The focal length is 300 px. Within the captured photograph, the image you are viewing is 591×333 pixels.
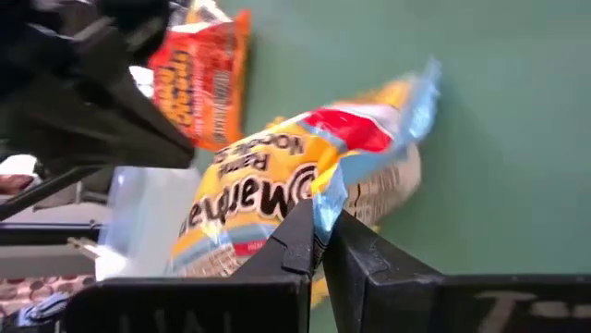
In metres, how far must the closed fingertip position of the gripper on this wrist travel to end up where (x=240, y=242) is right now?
0.036

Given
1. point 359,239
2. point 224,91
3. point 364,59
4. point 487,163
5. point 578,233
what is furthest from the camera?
point 224,91

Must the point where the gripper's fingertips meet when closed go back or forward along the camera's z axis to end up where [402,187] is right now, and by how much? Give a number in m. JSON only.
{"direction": "forward", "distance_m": 0.029}

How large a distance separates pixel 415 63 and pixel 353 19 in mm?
71

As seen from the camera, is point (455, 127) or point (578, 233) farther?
point (455, 127)

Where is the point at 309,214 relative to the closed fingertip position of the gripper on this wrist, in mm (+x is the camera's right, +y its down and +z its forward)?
(-6, -4, -18)

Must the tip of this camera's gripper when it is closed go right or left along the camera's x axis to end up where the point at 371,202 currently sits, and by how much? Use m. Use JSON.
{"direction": "right", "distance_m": 0.021}

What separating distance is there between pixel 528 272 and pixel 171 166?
174 millimetres

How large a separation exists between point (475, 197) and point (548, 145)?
0.035m

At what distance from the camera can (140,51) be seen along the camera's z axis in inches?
7.75

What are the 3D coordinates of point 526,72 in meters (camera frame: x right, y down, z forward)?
(0.102, -0.042, 0.130)

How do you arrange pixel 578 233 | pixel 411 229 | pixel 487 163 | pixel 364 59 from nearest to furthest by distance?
1. pixel 578 233
2. pixel 487 163
3. pixel 411 229
4. pixel 364 59

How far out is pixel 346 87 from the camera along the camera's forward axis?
0.215m

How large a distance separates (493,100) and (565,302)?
130mm

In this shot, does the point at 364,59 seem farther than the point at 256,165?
Yes

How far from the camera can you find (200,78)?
0.298 meters

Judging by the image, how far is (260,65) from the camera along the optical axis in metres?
0.319

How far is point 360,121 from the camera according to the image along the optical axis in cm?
12.5

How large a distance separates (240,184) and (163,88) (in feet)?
0.759

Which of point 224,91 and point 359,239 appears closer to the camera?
point 359,239

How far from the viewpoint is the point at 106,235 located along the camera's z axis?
0.512 metres

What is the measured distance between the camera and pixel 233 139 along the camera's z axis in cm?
29.9

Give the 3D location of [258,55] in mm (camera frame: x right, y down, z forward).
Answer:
(-40, -122, 326)

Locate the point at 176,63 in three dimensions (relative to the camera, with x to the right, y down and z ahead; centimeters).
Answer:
(-11.8, -10.4, 29.8)

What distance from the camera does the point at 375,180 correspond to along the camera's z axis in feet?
0.396

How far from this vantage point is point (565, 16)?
4.82 inches

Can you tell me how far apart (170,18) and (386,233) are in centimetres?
19.9
